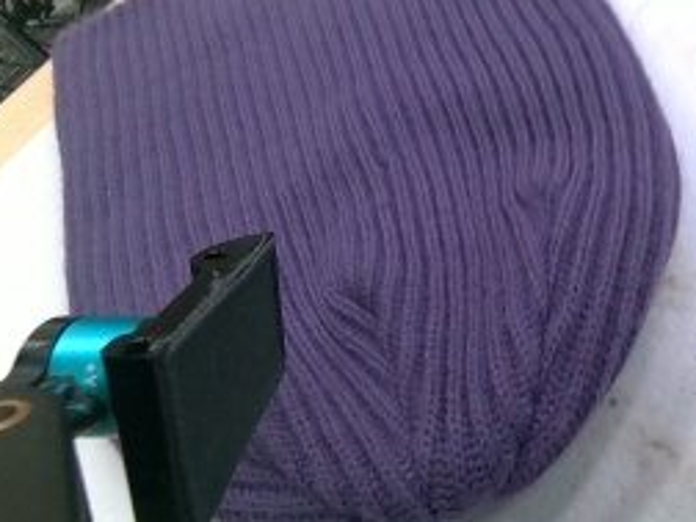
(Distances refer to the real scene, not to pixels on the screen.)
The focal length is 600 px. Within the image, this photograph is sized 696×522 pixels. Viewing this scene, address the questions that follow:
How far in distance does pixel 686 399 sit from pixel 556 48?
0.351 feet

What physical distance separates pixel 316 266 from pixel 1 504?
12.3 cm

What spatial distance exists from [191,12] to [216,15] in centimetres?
1.4

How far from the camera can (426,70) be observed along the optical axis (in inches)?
7.54

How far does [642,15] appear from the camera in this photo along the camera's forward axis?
0.192 m

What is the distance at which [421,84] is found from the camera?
0.621 feet

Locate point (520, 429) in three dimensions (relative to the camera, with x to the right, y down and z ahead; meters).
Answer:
(0.036, 0.035, 0.123)

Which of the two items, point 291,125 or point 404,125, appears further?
point 291,125

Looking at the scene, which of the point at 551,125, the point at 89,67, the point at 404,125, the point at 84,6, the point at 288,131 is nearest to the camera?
the point at 551,125

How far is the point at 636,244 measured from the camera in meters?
0.129

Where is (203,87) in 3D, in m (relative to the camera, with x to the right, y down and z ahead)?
(-0.054, -0.066, 0.234)

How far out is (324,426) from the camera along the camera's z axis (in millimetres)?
142

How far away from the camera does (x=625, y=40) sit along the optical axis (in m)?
0.165

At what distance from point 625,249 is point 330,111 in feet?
0.359

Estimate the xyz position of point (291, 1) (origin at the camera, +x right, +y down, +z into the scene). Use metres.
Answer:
(-0.022, -0.103, 0.237)

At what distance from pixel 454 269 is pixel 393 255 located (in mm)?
16

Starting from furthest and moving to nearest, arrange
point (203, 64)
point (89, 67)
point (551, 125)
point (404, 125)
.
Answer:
point (89, 67), point (203, 64), point (404, 125), point (551, 125)

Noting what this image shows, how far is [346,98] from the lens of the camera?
0.652ft

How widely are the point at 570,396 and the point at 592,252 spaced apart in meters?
0.033

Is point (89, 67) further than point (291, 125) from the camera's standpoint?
Yes

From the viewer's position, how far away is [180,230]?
0.202 m

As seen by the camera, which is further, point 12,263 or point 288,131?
point 12,263

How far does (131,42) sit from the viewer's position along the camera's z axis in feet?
0.852
